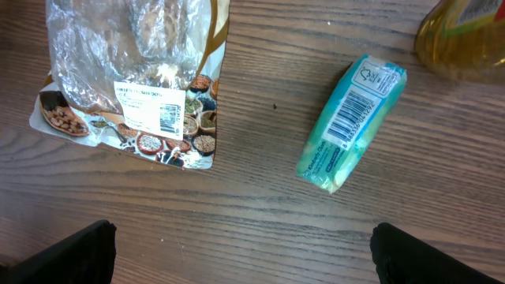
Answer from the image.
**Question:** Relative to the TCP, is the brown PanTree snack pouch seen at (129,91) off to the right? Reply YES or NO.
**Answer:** NO.

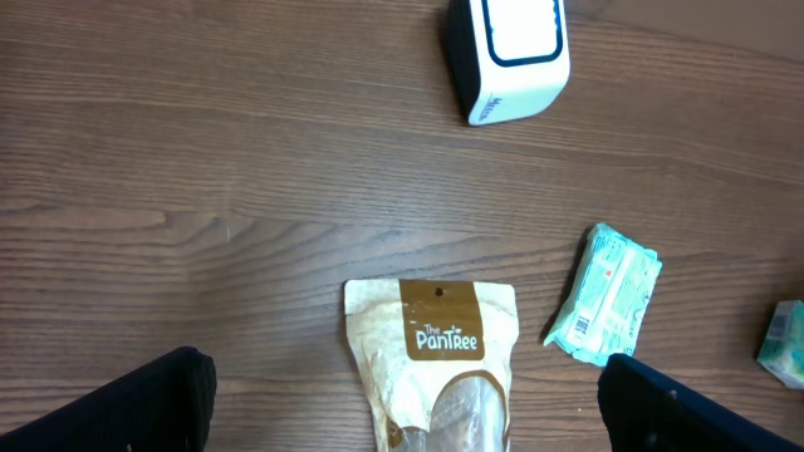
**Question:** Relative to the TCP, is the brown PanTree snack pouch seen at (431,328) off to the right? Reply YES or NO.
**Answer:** YES.

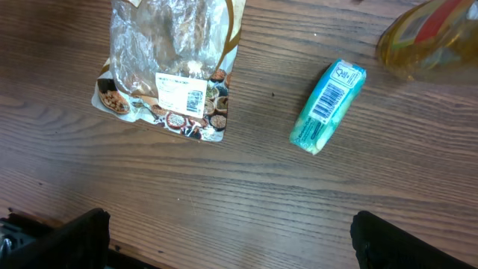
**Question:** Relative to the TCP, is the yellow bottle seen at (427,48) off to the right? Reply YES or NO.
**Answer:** YES.

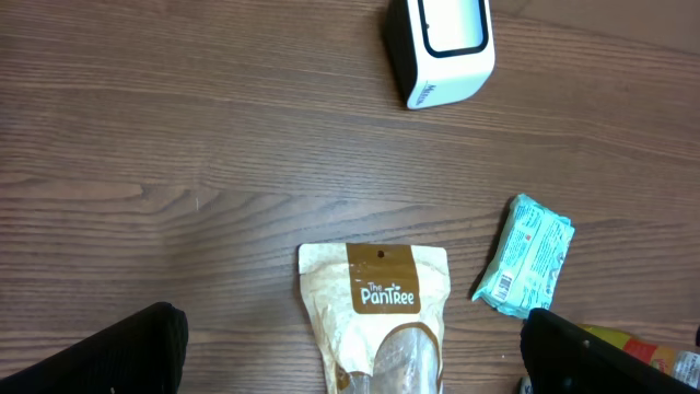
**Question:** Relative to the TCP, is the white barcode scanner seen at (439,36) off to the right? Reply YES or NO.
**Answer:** YES.

